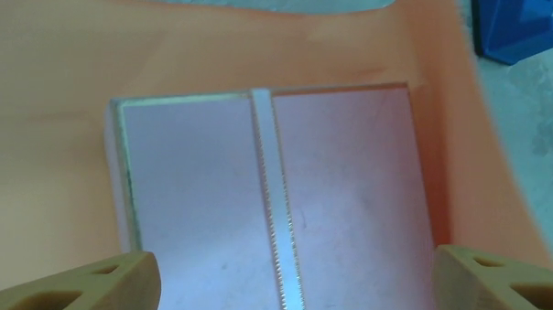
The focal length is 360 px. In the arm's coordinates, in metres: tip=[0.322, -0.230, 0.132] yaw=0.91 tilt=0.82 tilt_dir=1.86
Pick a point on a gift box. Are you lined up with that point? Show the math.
Gift box: at (275, 208)
Where the gripper would land, going straight down: (223, 243)
Offset right in the image ≈ 0.022 m
Offset up in the image ≈ 0.013 m
Image right, in the arm's axes = (cos(yaw), sin(yaw)) = (cos(0.91), sin(0.91)) = (0.614, 0.790)
Image up, in the arm's axes = (-sin(yaw), cos(yaw)) = (-0.790, 0.614)
Move = offset right * image right + offset up * image up = 0.022 * (0.614, 0.790) + 0.013 * (-0.790, 0.614) = (0.003, 0.025) m
Target = tip + move = (0.322, -0.230) + (0.003, 0.025) = (0.325, -0.205) m
Distance to move = sqrt(0.003^2 + 0.025^2) = 0.025 m
Lined up (within 0.02 m)? 0.025 >= 0.02, so no
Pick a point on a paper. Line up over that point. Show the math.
Paper: at (183, 44)
Where the gripper would land, going straight down: (223, 243)
Offset right in the image ≈ -0.003 m
Offset up in the image ≈ 0.104 m
Image right, in the arm's axes = (cos(yaw), sin(yaw)) = (cos(0.91), sin(0.91)) = (0.614, 0.790)
Image up, in the arm's axes = (-sin(yaw), cos(yaw)) = (-0.790, 0.614)
Move = offset right * image right + offset up * image up = -0.003 * (0.614, 0.790) + 0.104 * (-0.790, 0.614) = (-0.084, 0.061) m
Target = tip + move = (0.322, -0.230) + (-0.084, 0.061) = (0.238, -0.169) m
Distance to move = sqrt((-0.084)^2 + 0.061^2) = 0.104 m
Lined up before moving (within 0.02 m)? 0.104 >= 0.02, so no
